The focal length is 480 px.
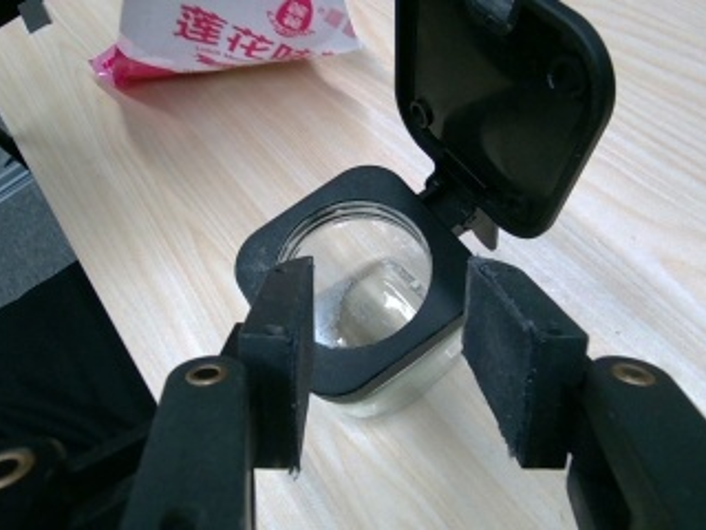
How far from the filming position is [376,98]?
312 millimetres

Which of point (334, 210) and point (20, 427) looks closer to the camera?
point (334, 210)

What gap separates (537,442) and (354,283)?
0.184 m

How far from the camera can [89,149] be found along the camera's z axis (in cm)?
33.8

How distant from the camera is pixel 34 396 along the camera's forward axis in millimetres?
347

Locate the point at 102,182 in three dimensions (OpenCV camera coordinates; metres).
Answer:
(-0.170, -0.056, 0.323)

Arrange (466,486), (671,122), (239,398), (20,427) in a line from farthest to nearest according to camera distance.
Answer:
(20,427)
(671,122)
(466,486)
(239,398)

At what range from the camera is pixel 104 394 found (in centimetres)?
34.9

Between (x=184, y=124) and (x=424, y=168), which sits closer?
(x=424, y=168)

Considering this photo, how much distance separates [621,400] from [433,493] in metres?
0.170

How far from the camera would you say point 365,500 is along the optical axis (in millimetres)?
215

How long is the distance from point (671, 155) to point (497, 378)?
0.241 meters

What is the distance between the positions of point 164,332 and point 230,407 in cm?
22.5

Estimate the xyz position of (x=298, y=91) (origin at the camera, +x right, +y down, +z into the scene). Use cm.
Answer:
(-3.7, -11.8, 32.6)

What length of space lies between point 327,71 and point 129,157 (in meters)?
0.149

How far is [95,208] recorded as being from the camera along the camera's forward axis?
12.36 inches

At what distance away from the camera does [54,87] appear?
37.3 cm

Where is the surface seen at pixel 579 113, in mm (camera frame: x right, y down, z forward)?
(51, -34, 107)

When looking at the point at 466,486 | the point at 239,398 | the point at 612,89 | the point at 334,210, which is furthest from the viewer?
the point at 466,486

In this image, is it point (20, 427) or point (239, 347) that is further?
point (20, 427)

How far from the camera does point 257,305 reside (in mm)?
83

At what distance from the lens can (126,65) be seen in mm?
342

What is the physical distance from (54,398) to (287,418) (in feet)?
1.147
